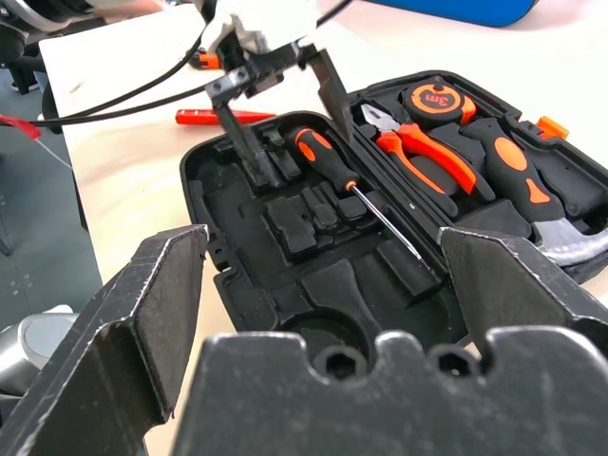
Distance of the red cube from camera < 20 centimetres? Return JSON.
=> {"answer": null}
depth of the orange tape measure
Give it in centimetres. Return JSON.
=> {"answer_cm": 34.5}
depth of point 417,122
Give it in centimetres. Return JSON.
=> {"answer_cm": 33.6}
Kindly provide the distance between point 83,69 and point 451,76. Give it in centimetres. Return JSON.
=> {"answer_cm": 45.6}
